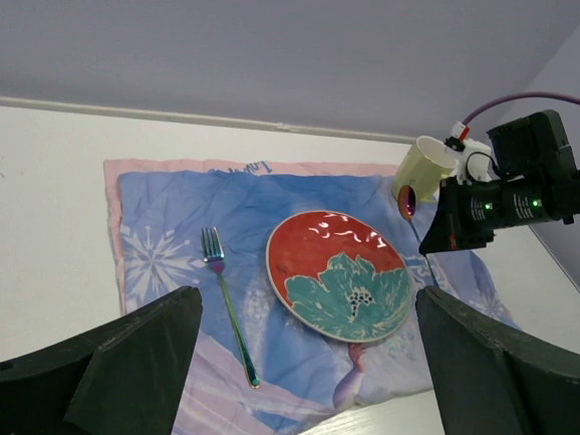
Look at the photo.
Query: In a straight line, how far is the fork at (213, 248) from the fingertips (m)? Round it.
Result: ~0.38 meters
